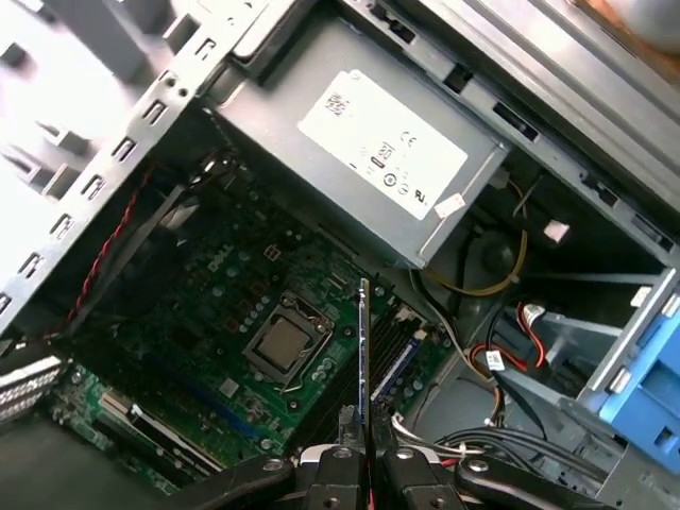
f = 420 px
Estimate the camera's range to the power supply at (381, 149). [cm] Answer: 21.4
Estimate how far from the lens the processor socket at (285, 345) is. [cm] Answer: 34.5
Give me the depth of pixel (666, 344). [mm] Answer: 212
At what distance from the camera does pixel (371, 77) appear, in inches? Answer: 8.4
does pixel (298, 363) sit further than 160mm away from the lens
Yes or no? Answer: Yes
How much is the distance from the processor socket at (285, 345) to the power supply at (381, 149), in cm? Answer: 19.3
